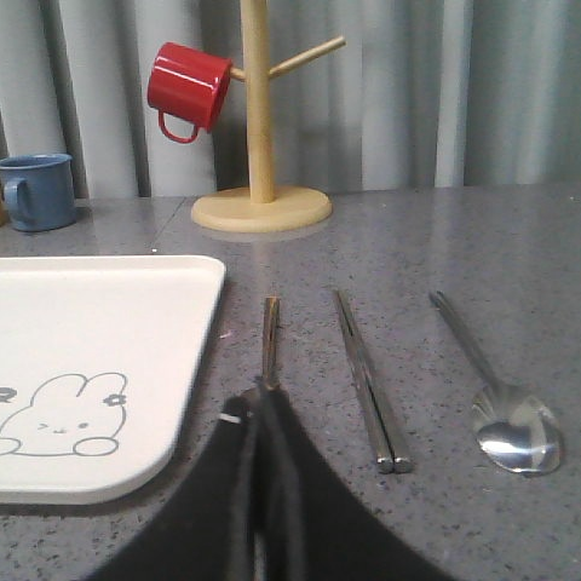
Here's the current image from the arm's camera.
if the hand moves 0.1m straight ahead, does it still fall short of the tray located at 46,328
True or false?
True
How far left or right should I steer the arm to line up with the spoon located at 511,424 in m? Digits only. Count left as positive.
-0.117
how far is the fork located at 271,333 in front of gripper along the direction its pointing
In m, please. Digits only.
0.235
L/R offset to the tray located at 46,328 from the tips in m? Digits only. Count left as positive.
0.135
Please say if the fork located at 271,333 is on the left or right of the tool.
right
